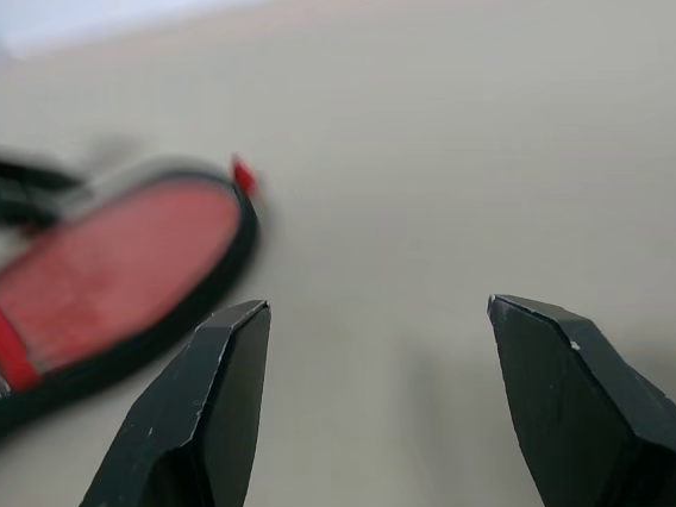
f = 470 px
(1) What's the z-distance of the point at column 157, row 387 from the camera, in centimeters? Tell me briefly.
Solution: Maybe 6.5 cm.
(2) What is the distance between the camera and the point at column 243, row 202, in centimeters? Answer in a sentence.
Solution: Its depth is about 25.9 cm.
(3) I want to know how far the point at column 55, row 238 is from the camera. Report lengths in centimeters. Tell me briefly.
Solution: 30.0 cm from the camera.
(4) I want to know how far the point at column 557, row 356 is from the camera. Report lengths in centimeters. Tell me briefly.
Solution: 7.5 cm or so.
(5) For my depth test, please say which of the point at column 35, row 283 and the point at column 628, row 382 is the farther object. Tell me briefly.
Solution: The point at column 35, row 283, I'd say.
